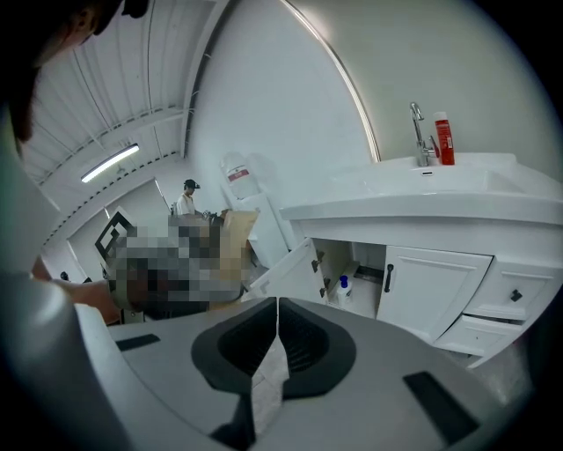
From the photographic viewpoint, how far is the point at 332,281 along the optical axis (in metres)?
0.70

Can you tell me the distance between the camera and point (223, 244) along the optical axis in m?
0.16

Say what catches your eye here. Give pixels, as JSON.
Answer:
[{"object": "faucet", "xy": [422, 153]}, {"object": "red tube", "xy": [444, 139]}]

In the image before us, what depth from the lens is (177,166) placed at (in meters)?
2.95

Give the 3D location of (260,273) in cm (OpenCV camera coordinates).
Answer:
(-22.5, 51.9, 154.6)

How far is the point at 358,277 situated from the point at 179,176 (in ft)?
14.27

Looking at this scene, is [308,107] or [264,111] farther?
[264,111]

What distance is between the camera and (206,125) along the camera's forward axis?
1532mm

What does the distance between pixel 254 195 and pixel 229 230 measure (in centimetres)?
114.4

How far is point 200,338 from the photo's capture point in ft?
0.14

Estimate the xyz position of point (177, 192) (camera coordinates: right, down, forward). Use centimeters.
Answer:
(-279.2, -103.1, 304.5)

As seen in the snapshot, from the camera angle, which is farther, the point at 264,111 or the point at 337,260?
the point at 264,111

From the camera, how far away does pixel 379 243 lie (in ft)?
1.03

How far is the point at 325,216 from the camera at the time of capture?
1.211 feet

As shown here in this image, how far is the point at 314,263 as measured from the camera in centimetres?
54.5

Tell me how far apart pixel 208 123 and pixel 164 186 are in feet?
8.21

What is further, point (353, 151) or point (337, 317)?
point (353, 151)

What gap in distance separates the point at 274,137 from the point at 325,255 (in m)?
0.96
